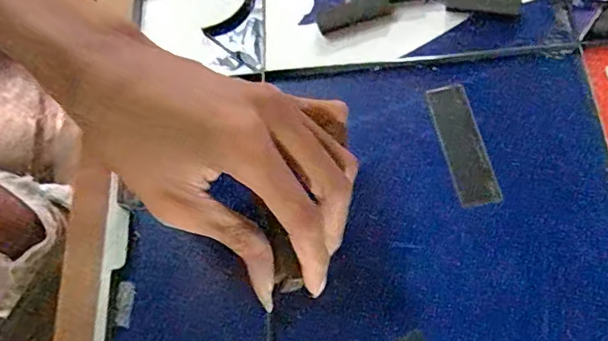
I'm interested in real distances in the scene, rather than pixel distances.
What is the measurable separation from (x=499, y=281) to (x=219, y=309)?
0.505 feet

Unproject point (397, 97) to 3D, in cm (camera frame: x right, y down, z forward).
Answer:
(5.8, -4.5, 30.6)

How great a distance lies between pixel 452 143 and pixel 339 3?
0.123 m

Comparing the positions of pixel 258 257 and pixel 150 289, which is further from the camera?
pixel 150 289

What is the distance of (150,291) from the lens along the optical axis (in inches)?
11.07

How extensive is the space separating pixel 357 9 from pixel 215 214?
173 mm

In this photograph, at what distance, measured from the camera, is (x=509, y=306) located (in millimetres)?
255

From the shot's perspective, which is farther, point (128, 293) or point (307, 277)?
point (128, 293)

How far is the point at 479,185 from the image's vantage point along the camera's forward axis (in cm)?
27.9

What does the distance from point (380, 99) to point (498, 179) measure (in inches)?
3.42

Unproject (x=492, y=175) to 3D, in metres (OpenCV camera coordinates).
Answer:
(0.109, 0.002, 0.277)

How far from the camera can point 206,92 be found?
22.7 centimetres

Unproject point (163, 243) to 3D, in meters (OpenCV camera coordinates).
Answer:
(-0.074, 0.040, 0.288)

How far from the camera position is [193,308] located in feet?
0.912

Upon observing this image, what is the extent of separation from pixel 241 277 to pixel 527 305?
0.516 ft

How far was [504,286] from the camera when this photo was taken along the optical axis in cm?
26.0

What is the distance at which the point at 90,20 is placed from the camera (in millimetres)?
260

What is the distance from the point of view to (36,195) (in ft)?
2.137

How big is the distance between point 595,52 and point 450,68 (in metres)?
0.092

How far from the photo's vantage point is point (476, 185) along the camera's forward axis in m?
0.280
